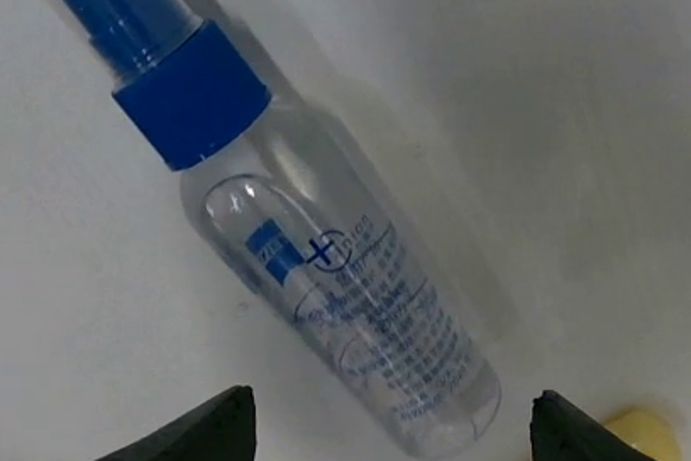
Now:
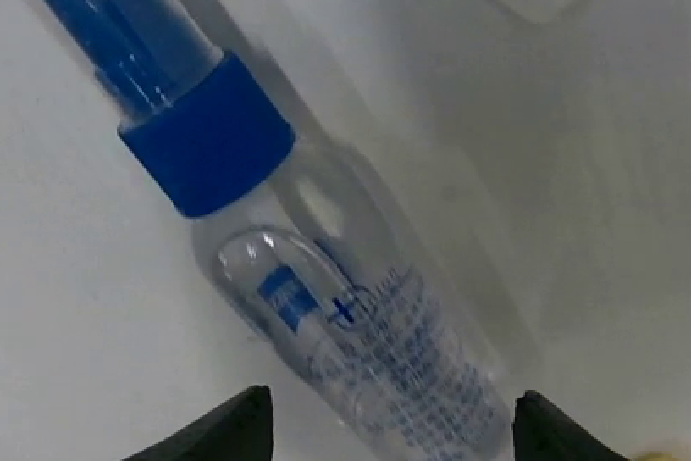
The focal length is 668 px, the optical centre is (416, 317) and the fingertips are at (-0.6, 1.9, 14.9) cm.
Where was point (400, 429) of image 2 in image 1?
[380, 371]
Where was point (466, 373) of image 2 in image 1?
[441, 318]
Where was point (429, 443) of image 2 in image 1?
[408, 385]
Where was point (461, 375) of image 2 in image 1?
[436, 319]
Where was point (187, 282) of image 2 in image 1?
[181, 250]
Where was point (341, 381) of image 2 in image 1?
[321, 323]
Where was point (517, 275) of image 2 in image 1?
[486, 229]
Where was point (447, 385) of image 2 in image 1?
[423, 328]
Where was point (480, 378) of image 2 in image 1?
[455, 326]
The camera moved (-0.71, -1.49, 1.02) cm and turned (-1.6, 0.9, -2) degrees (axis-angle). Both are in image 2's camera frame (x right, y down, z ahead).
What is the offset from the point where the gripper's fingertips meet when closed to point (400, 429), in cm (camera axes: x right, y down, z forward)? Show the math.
Same point in image 1: (380, 371)
Lens distortion: small
Without the rotation = (380, 371) rotated by (1.6, -0.9, 2) degrees = (368, 351)
Shift in y = 351 - 429 = -78 px
Pixels from centre = 351 - 317 = 34 px
Depth = (focal length × move down - pixels from centre × move ahead) / shift = (668 × (-1.49) - 34 × 1.02) / (-78) = (-995.32 - 34.68) / (-78) = -1030 / (-78) = 13.2 cm
Right of the camera = (x - centre x) × depth / focal length = (400 - 416) × 13.2 / 668 = -0.3 cm
Down from the camera = (y - centre y) × depth / focal length = (429 - 317) × 13.2 / 668 = 2.2 cm
Offset = (right, down, depth) - fingertips = (-0.3, 2.2, 13.2) - (-0.6, 1.9, 14.9) = (0.3, 0.3, -1.7) cm
Between the fingers? maybe
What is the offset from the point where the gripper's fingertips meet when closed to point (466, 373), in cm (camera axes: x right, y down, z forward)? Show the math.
Same point in image 1: (441, 318)
Lens distortion: small
Without the rotation = (441, 318) rotated by (1.6, -0.9, 2) degrees = (431, 300)
Shift in y = 300 - 373 = -73 px
Pixels from centre = 300 - 317 = -17 px
Depth = (focal length × move down - pixels from centre × move ahead) / shift = (668 × (-1.49) - (-17) × 1.02) / (-73) = (-995.32 - (-17.34)) / (-73) = -977.98 / (-73) = 13.4 cm
Right of the camera = (x - centre x) × depth / focal length = (466 - 416) × 13.4 / 668 = 1.0 cm
Down from the camera = (y - centre y) × depth / focal length = (373 - 317) × 13.4 / 668 = 1.1 cm
Offset = (right, down, depth) - fingertips = (1.0, 1.1, 13.4) - (-0.6, 1.9, 14.9) = (1.6, -0.8, -1.5) cm
Between the fingers? maybe
